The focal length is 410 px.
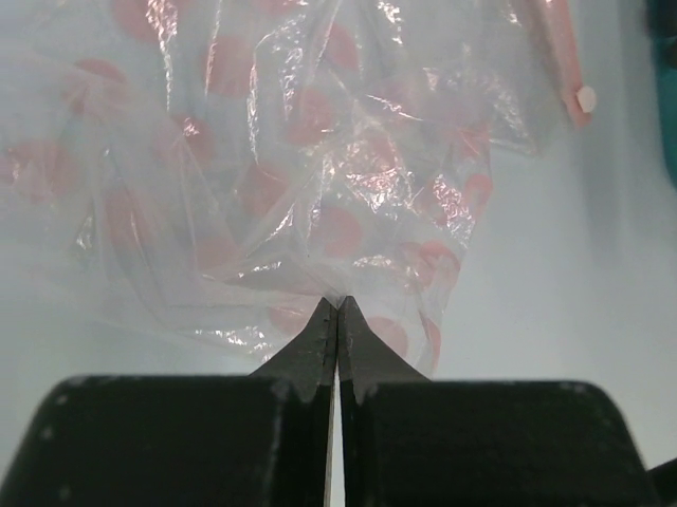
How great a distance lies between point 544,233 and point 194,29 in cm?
22.7

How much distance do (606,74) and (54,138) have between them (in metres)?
0.31

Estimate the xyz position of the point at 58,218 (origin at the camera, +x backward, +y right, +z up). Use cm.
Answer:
(-17.9, -12.3, 1.6)

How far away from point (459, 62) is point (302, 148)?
0.11 metres

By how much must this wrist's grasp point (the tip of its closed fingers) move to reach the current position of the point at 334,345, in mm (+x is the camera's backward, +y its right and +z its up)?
(46, 1, -5)

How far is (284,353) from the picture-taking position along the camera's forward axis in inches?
3.67

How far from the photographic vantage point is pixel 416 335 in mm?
233

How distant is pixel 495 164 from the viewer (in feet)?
0.82

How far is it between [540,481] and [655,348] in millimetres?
353

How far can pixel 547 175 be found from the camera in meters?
0.26

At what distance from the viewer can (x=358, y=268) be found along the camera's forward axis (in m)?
0.22

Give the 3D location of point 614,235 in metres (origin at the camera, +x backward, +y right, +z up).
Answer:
(-0.275, 0.186, 0.013)

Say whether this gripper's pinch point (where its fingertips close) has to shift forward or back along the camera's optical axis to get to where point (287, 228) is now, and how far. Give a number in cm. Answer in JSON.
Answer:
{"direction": "forward", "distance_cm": 5.9}

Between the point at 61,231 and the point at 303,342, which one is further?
the point at 61,231

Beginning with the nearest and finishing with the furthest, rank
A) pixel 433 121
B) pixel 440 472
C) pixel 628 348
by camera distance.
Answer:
pixel 440 472 → pixel 433 121 → pixel 628 348

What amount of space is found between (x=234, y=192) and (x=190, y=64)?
0.06 meters

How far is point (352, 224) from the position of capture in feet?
0.72

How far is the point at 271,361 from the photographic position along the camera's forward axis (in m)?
0.09

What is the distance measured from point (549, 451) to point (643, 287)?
33.0 centimetres

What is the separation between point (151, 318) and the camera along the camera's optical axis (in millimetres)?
192

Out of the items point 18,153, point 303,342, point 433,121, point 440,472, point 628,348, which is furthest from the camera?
point 628,348

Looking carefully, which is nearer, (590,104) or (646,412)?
(590,104)

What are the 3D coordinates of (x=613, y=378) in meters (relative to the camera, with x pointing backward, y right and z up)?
(-0.289, 0.194, -0.088)

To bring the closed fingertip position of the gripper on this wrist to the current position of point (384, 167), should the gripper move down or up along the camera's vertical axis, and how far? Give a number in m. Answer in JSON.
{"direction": "up", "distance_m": 0.066}

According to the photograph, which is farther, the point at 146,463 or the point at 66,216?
the point at 66,216

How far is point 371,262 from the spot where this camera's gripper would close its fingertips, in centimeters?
7.8

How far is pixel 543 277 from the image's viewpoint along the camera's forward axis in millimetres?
259
